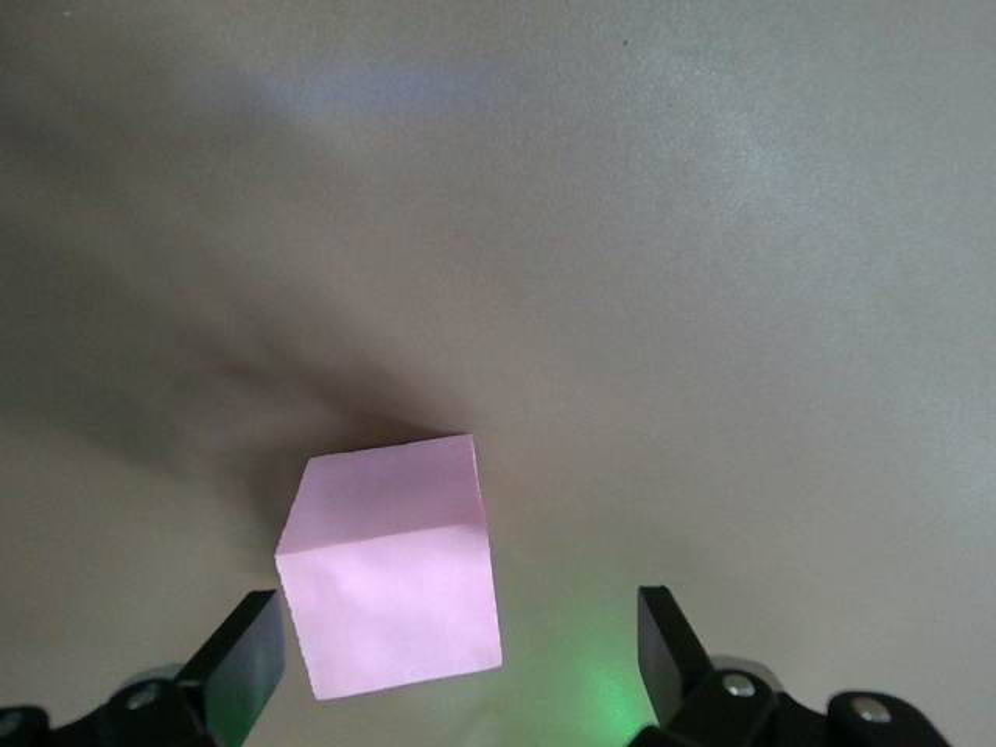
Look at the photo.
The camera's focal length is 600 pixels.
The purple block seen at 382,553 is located 2.9 centimeters from the end effector's fingertips.
